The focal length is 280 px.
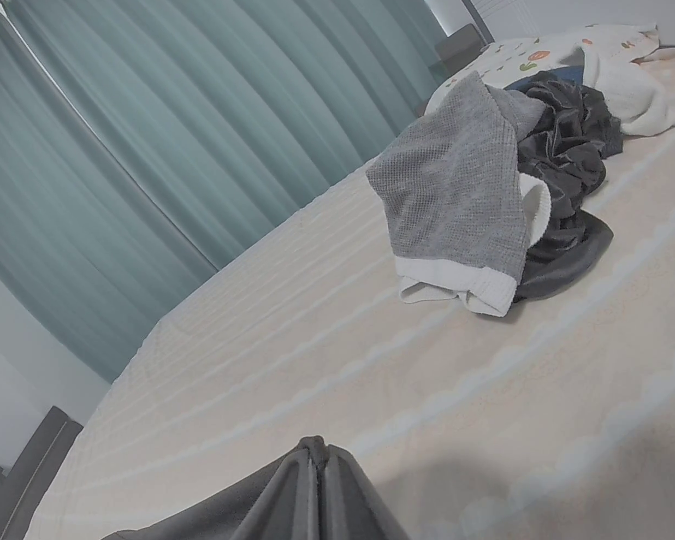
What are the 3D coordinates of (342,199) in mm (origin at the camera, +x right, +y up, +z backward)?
(16, 200, -799)

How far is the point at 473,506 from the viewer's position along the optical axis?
10.9 cm

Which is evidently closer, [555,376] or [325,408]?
[555,376]

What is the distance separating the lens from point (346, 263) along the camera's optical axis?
437 mm

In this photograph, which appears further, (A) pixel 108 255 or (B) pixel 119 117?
(A) pixel 108 255

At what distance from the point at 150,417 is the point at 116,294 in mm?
1570

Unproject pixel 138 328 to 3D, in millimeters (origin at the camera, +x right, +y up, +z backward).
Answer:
(-1392, -381, -1671)

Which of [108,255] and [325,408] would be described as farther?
[108,255]

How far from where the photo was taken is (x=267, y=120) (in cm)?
127.5

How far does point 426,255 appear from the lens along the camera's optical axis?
263mm

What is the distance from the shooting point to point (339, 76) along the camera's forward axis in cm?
124.8

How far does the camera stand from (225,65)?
1.143 m

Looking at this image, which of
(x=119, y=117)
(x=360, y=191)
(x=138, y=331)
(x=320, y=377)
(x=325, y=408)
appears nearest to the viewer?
(x=325, y=408)

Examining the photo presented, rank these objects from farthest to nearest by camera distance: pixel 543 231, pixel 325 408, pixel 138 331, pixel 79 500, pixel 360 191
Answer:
pixel 138 331
pixel 360 191
pixel 79 500
pixel 325 408
pixel 543 231

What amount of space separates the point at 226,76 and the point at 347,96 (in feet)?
1.912

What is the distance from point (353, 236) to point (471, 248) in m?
0.306

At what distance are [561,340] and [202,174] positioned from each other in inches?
60.29

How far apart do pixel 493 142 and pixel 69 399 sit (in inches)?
109.13

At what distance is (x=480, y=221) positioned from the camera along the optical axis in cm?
21.7

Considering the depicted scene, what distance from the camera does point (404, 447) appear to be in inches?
6.29

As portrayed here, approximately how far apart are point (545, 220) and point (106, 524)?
623 millimetres

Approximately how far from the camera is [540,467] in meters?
0.106

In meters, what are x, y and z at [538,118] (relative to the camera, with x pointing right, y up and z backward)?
(0.206, 0.159, -0.245)
